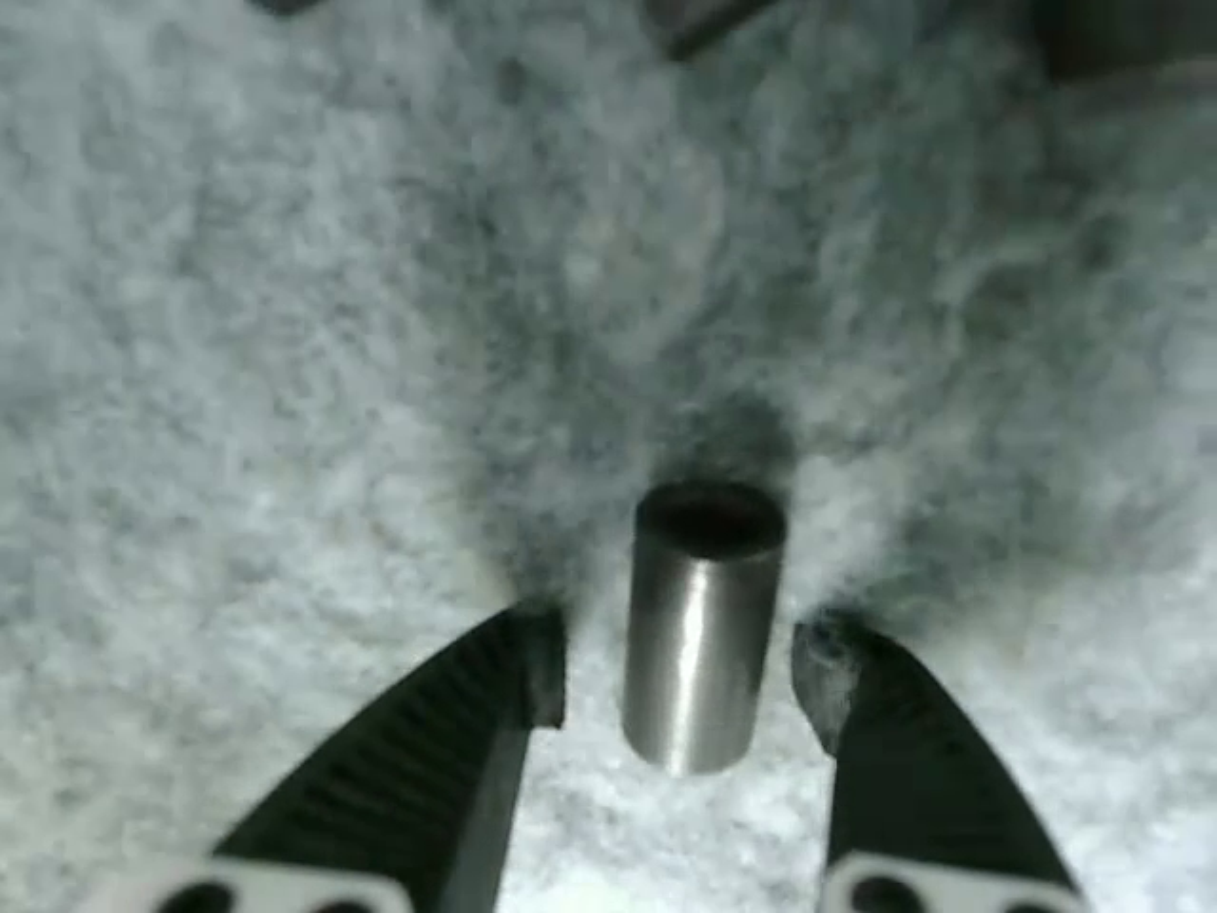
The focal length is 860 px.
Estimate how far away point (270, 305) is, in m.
0.11
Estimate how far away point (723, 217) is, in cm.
9.4
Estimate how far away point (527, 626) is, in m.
0.12
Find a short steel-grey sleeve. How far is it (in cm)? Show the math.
Position in the image: (704, 600)
Opposite edges: (629, 622), (771, 632)
Apparent span = sqrt((771 - 629)^2 + (632 - 622)^2) = 142 px
Real span ≈ 1.9 cm
Depth = focal length * real span / apparent span = 860 * 1.9 / 142 = 11.5 cm
